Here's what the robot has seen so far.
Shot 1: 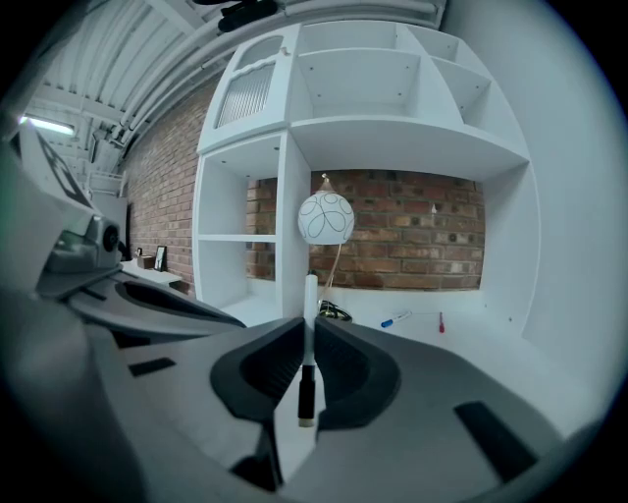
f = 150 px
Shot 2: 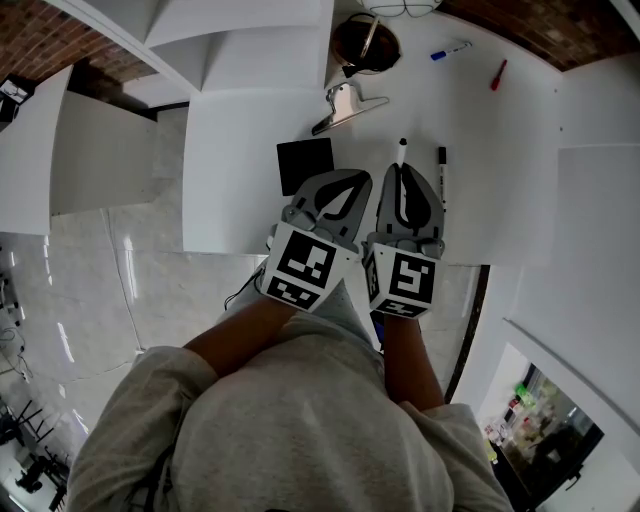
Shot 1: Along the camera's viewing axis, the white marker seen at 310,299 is 4 inches out.
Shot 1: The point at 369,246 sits 22 inches from the camera.
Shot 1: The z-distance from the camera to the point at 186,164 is 31 inches.
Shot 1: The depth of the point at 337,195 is 12 inches.
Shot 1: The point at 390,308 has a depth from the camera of 18 inches.
